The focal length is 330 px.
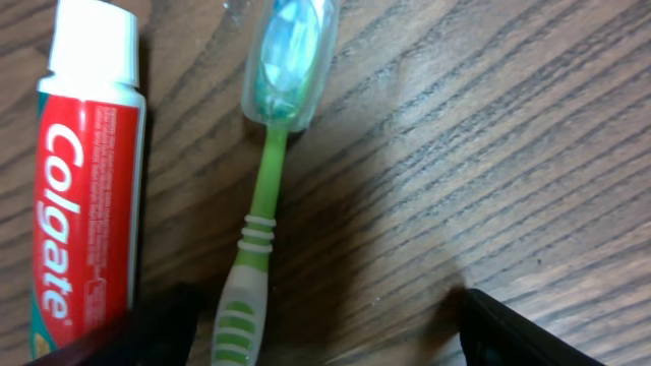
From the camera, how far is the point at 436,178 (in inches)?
3.76

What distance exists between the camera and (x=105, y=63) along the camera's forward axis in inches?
2.97

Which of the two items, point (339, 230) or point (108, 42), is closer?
point (108, 42)

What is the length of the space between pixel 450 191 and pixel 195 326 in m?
0.084

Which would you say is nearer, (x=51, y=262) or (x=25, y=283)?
(x=51, y=262)

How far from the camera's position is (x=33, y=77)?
0.095m

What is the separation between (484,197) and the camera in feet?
0.314

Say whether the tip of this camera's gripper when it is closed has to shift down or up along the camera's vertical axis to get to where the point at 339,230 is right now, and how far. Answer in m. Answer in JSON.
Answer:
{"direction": "up", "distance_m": 0.020}

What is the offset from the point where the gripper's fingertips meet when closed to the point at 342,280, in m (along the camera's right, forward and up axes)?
(0.005, 0.003, 0.005)

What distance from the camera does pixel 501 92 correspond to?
0.306 ft

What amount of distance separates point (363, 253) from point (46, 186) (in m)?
0.082

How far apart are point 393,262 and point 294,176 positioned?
3.9 cm

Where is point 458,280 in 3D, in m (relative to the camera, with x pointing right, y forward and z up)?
(0.039, 0.098, -0.029)

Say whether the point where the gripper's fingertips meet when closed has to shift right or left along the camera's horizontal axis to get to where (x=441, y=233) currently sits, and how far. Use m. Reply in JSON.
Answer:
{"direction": "right", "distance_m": 0.035}

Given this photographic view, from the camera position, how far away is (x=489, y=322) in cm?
7.8

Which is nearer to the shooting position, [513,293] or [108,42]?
[108,42]

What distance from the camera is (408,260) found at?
98 mm

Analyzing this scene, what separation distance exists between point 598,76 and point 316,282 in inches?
3.94

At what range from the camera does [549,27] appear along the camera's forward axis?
92 mm

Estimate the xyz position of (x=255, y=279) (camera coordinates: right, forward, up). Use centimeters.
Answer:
(-1.9, 8.9, -2.6)

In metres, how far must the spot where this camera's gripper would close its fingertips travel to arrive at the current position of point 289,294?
0.011

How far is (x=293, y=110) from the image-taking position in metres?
0.080

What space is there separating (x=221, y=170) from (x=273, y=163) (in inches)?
0.68

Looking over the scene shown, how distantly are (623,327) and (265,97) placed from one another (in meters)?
0.123

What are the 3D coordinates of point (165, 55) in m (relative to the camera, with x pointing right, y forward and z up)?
(-0.046, 0.094, 0.037)
